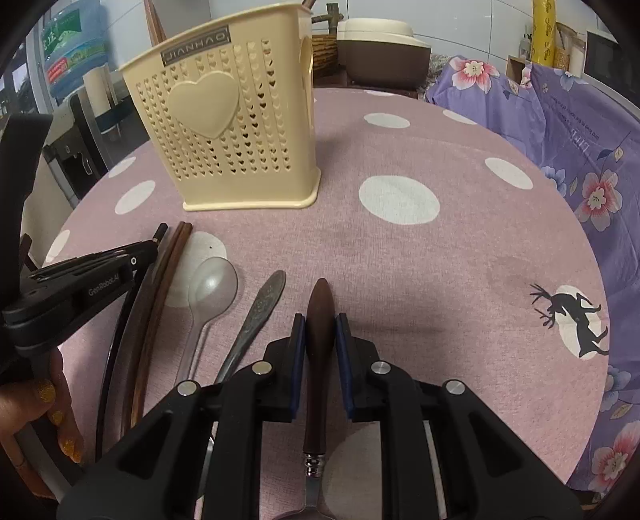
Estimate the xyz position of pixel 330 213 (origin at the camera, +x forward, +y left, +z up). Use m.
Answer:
(0.194, -0.009, 0.035)

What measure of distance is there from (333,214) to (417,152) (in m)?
0.151

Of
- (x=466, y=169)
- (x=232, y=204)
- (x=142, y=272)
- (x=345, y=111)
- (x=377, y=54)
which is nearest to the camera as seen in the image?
(x=142, y=272)

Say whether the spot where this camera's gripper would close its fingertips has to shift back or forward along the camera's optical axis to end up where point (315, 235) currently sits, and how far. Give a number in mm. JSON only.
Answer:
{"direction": "forward", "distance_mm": 51}

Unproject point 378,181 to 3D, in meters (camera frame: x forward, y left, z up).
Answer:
(0.219, -0.055, 0.073)

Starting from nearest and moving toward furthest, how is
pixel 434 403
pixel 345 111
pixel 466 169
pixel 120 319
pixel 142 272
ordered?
1. pixel 434 403
2. pixel 120 319
3. pixel 142 272
4. pixel 466 169
5. pixel 345 111

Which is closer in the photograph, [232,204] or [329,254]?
[329,254]

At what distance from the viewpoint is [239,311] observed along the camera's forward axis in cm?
14.6

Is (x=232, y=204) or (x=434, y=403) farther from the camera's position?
(x=232, y=204)

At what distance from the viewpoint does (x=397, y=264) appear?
15.9cm

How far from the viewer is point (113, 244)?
0.657 feet

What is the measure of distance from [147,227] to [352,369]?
0.795ft

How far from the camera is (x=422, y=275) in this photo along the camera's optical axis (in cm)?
15.2

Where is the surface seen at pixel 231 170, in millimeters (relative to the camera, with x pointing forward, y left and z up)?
(178, 71, 70)

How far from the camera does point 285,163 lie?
0.170 m

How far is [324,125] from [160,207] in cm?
24.5

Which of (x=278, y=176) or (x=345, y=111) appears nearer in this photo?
(x=278, y=176)

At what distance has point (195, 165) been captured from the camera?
0.176 metres

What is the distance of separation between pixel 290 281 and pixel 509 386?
0.509ft

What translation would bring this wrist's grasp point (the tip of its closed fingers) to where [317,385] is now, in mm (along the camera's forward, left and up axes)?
(-24, 2, -23)

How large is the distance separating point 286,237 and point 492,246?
0.164 metres

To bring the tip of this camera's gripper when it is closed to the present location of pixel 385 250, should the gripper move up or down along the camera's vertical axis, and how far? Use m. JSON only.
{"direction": "up", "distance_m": 0.042}

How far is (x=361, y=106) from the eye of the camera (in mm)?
376

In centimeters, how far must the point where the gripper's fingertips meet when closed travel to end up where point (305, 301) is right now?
2.3

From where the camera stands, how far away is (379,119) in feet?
1.078

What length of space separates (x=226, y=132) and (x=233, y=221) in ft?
0.250

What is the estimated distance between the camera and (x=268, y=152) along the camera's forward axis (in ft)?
0.534
